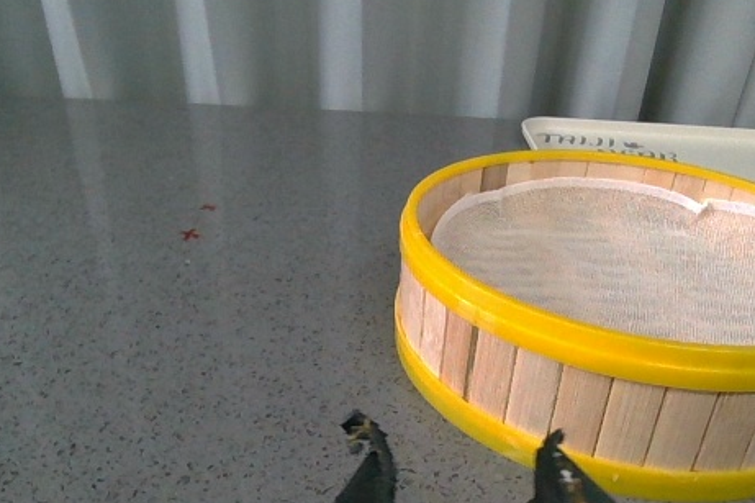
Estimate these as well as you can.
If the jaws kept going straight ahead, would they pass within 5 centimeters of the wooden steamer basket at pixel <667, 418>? No.
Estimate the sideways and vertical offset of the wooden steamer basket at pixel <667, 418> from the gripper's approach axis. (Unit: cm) Right: 8.2 centimeters, then down: 6.7 centimeters.
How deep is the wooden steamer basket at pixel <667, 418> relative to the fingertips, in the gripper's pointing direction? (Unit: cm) Approximately 9.8 centimeters.
